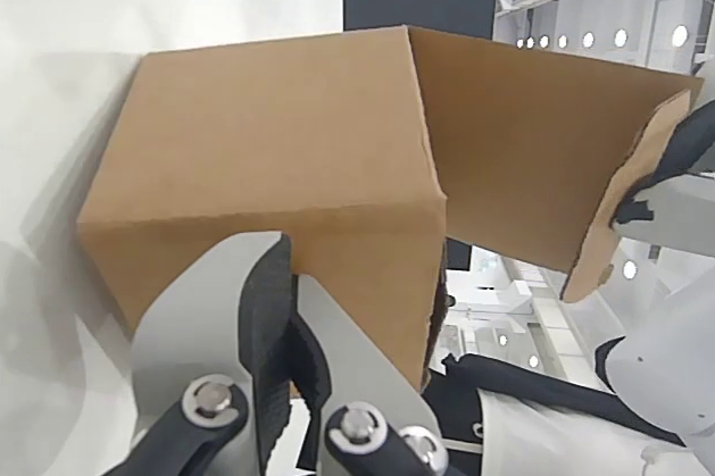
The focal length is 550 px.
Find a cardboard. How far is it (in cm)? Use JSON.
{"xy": [366, 145], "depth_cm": 12.4}
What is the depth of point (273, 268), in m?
0.101
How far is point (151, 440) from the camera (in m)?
0.073
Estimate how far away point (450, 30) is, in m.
1.037
